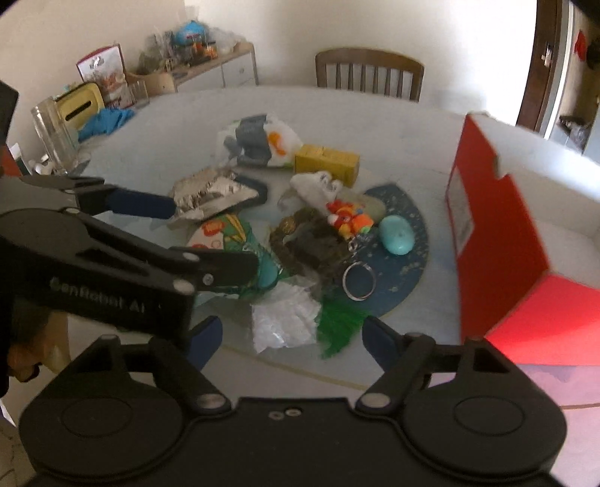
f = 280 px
Prompt: Estimate depth: the point at <178, 137>. Roughly is fine.
Response: 45 cm

Prompt: What's the range from the camera to the point at <285, 298>? Roughly is fine.
Response: 19 cm

Prompt: What's the range from the camera to the point at <137, 147>? Roughly is fine.
Response: 45 cm

Prompt: How far away from the viewer does the point at <177, 60> sit? Roughly is fine.
Response: 90 cm

Prompt: I need to know which is nearer the camera, the point at <267, 104> or the point at <186, 82>.
Response: the point at <267, 104>

Prompt: Please report the distance between the lens and the point at <474, 57>. Roughly is fine.
Response: 77 cm

